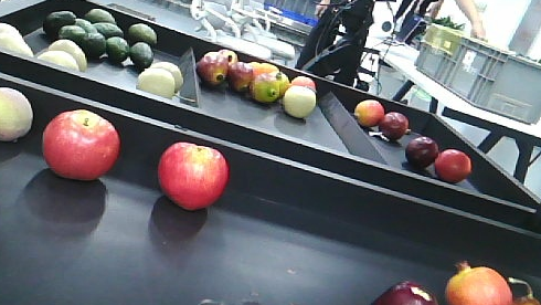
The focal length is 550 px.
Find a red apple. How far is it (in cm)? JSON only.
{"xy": [81, 140], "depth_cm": 70.2}
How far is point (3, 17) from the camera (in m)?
1.115
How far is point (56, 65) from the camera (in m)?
0.927
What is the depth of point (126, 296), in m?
0.562
